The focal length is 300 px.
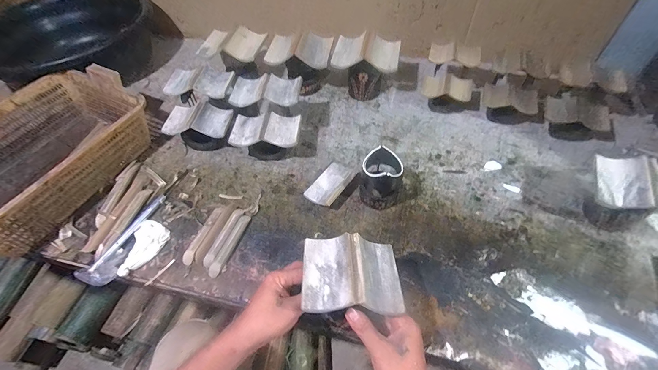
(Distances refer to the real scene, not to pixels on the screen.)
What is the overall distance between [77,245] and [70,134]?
36.5cm

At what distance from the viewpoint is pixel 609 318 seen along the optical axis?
1.442 feet

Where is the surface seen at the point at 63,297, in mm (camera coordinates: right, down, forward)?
(-650, 276, 734)

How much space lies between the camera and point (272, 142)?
24.41 inches

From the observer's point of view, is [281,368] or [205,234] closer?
[205,234]

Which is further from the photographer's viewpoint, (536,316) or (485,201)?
(485,201)

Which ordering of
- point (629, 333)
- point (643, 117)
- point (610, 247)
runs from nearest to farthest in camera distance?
1. point (629, 333)
2. point (610, 247)
3. point (643, 117)

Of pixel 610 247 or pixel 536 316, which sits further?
pixel 610 247

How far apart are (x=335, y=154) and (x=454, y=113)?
0.305 meters

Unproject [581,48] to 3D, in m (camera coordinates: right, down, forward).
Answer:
(0.620, -0.334, 0.735)

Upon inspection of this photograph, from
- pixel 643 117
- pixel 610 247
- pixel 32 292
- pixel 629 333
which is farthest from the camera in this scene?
pixel 32 292

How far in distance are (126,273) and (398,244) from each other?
1.496 ft

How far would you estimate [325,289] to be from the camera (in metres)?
0.367

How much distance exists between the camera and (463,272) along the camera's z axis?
490 millimetres

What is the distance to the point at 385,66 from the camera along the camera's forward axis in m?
0.657

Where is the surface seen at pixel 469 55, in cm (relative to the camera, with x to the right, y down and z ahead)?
(30.6, -28.3, 65.4)

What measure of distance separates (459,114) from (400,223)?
33.4 cm

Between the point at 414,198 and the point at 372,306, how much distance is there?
0.907 feet

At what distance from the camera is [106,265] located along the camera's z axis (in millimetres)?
493

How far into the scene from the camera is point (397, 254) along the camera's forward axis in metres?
0.512

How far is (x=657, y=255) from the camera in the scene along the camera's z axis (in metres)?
0.487

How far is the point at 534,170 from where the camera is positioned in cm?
60.0

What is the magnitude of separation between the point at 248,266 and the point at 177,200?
0.665ft
